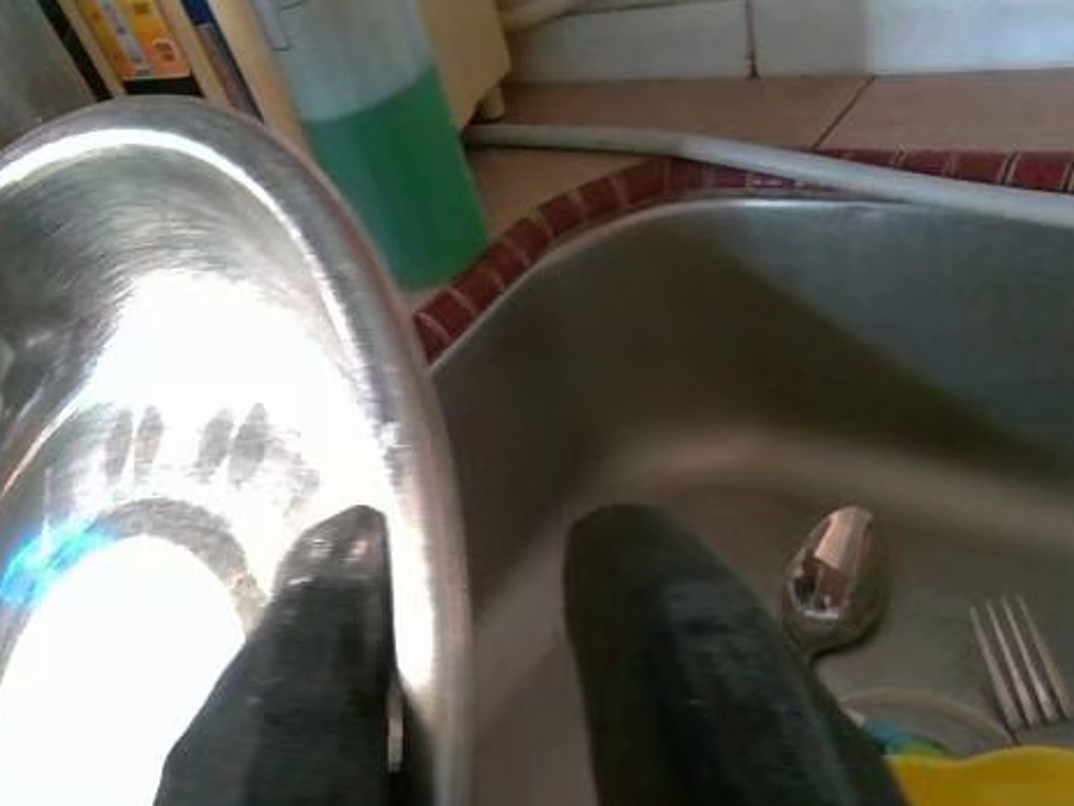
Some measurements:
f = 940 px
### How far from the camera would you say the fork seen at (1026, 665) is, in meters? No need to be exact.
0.34 meters

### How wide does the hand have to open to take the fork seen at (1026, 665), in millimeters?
22 millimeters

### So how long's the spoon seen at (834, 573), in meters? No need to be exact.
0.06 meters

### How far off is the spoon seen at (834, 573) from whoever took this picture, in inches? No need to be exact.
15 inches

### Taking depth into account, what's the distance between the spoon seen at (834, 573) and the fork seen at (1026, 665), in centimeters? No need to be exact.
7 centimeters

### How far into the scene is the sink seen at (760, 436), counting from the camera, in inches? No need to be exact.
17 inches

